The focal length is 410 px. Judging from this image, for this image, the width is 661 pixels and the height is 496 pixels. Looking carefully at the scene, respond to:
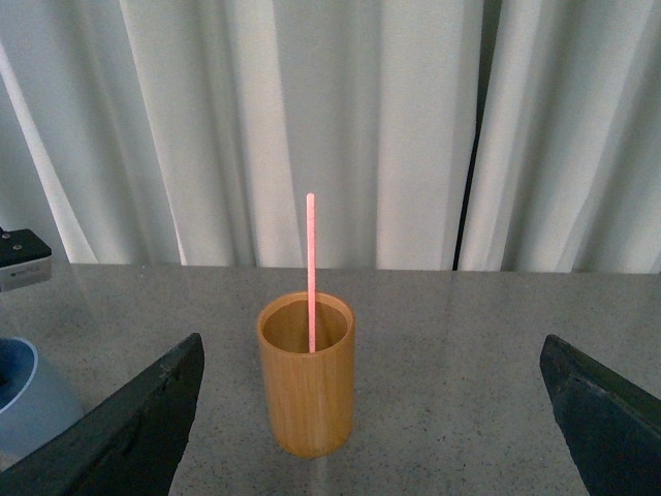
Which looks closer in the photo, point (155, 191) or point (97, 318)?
point (97, 318)

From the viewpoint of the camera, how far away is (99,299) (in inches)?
23.30

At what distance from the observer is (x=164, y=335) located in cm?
52.1

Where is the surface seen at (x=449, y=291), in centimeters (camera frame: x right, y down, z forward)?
(17.2, 5.6, 59.5)

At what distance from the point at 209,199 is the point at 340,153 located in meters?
0.21

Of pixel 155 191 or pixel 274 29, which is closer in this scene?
pixel 274 29

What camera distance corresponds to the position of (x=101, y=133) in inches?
23.25

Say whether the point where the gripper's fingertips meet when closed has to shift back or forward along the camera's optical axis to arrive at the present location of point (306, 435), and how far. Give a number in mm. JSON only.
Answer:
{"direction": "forward", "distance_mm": 251}

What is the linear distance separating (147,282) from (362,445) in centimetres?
41.7

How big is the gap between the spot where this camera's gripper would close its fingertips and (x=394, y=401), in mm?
356

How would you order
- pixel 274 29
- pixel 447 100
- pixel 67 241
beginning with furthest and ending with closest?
1. pixel 67 241
2. pixel 447 100
3. pixel 274 29

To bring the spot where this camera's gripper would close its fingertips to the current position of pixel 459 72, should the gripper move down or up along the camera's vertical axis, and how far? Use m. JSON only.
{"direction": "up", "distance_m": 0.240}

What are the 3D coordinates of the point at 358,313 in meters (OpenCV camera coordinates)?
(0.037, 0.081, 0.555)

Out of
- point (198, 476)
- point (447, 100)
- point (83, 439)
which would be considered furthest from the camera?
point (447, 100)

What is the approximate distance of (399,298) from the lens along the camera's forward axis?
0.58 metres

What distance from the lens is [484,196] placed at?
1.904 ft

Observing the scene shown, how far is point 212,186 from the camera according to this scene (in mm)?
606

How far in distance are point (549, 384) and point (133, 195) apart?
699mm

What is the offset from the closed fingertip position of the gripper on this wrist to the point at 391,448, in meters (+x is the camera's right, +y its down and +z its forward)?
(0.048, 0.158, 0.277)

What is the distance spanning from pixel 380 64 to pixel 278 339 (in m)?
0.36

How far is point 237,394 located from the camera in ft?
1.43

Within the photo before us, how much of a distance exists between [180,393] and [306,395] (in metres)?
0.25

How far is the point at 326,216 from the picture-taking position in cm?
62.2

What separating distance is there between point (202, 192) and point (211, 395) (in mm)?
299

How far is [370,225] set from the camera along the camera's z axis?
2.130 ft

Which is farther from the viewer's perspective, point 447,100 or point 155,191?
point 155,191

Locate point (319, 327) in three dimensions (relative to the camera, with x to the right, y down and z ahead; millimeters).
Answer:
(-11, 68, 377)
